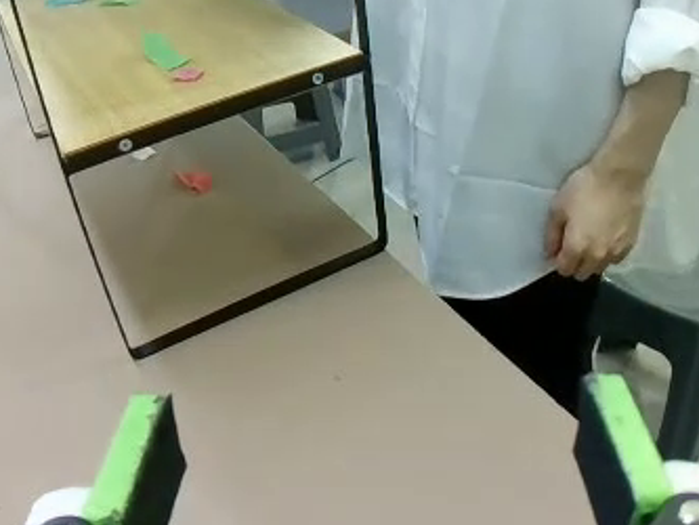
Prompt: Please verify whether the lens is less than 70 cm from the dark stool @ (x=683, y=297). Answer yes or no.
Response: No

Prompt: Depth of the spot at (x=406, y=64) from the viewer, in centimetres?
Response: 71.5

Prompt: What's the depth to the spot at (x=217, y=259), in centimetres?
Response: 58.7

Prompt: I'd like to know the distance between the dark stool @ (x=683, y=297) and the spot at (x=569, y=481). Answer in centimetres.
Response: 81.5

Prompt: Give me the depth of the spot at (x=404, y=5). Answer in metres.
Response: 0.695

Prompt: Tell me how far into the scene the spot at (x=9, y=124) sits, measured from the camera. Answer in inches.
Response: 32.2

